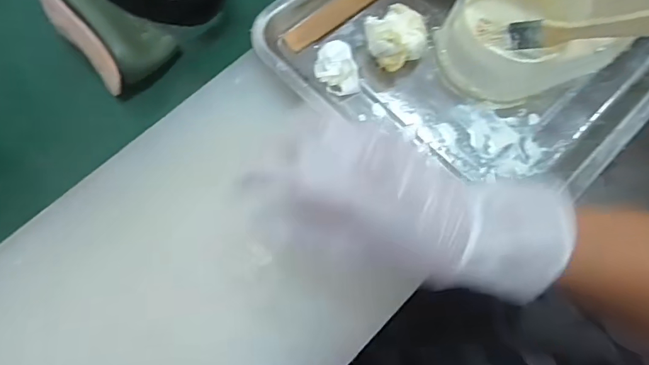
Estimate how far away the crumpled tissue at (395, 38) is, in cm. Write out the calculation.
Opposite edges: (368, 51), (425, 23)
Physical span ≈ 5.7 cm
Span in pixels = √((425 − 368)² + (51 − 23)²) = 64 px
Focal length ≈ 450 px
Distance = focal length × physical span / span in pixels = 450 × 5.7 / 64 = 40.1 cm
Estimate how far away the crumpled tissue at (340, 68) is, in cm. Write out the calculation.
Opposite edges: (338, 39), (338, 96)
Physical span ≈ 5.0 cm
Span in pixels = 96 − 39 = 57 px
Distance = focal length × physical span / span in pixels = 450 × 5.0 / 57 = 39.5 cm
